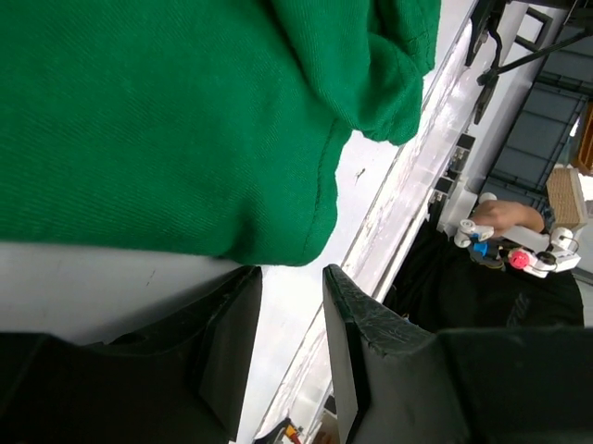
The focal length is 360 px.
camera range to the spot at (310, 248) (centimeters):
14.3
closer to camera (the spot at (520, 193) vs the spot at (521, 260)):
spot at (521, 260)
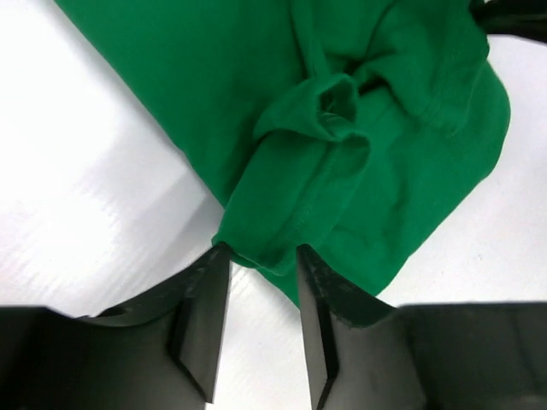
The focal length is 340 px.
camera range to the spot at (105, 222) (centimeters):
17.5
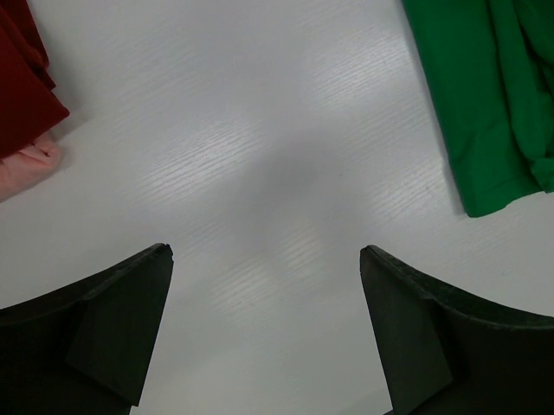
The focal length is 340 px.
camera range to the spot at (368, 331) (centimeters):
32.3
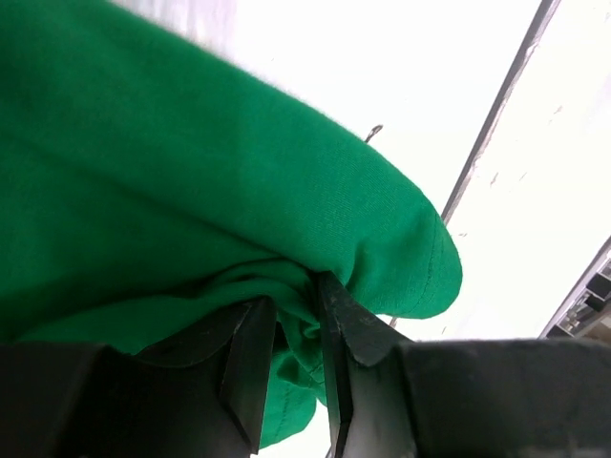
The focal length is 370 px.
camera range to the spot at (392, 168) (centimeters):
13.6
